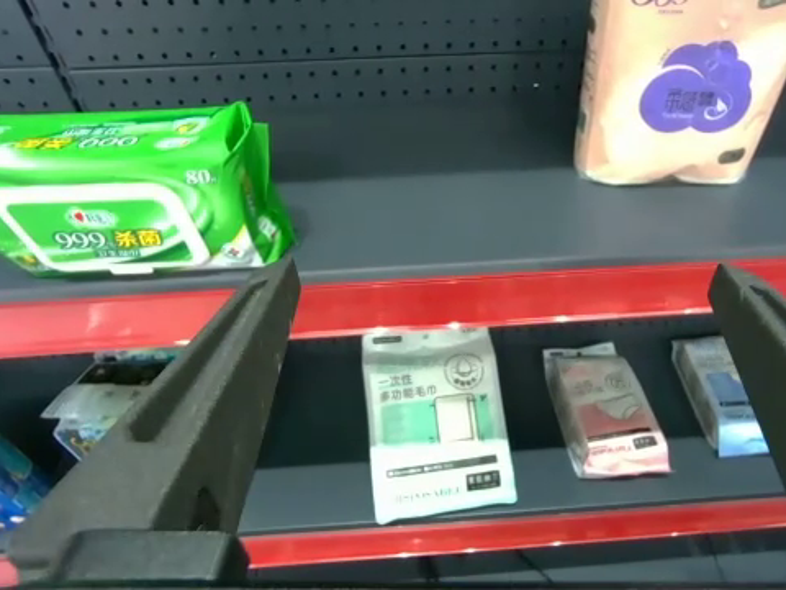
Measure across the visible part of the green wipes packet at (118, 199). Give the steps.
Actual span ~ 11.6 cm
Opposite edges: (115, 112), (121, 276)
Apparent span = sqrt((121 - 115)**2 + (276 - 112)**2) = 164 px
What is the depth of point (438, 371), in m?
0.724
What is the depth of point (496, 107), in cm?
60.9
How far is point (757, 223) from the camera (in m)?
0.416
